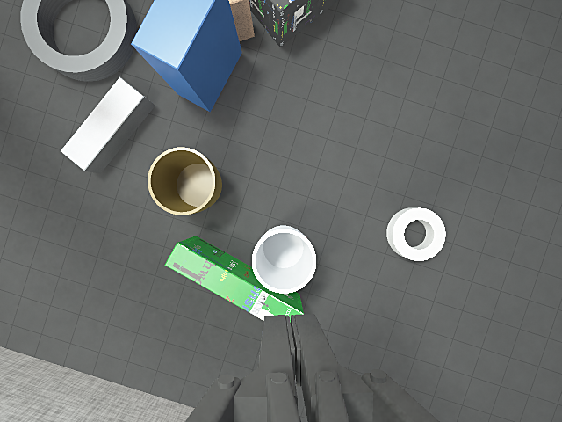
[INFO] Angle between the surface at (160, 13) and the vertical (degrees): 90
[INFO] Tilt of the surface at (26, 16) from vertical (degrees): 90
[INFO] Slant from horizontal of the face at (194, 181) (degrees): 0
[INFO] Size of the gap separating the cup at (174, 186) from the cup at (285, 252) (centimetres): 5.8
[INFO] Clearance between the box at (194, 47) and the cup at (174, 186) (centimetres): 5.1
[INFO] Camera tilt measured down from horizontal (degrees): 89
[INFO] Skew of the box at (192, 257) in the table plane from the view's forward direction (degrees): 58
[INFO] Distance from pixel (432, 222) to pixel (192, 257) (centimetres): 24.7
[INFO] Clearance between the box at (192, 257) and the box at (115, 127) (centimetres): 12.6
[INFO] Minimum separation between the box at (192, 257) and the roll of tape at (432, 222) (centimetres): 11.5
